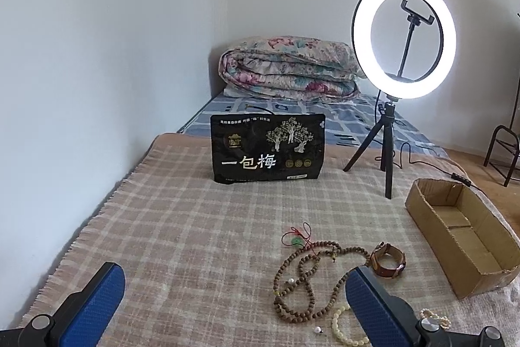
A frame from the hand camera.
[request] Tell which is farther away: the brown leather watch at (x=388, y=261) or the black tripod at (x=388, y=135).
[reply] the black tripod
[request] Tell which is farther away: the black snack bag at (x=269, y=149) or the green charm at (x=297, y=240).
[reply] the black snack bag
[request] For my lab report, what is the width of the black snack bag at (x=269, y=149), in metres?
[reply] 0.140m
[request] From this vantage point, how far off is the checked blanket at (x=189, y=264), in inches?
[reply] 14.4in
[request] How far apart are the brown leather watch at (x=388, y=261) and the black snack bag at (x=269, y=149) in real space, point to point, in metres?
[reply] 0.311m
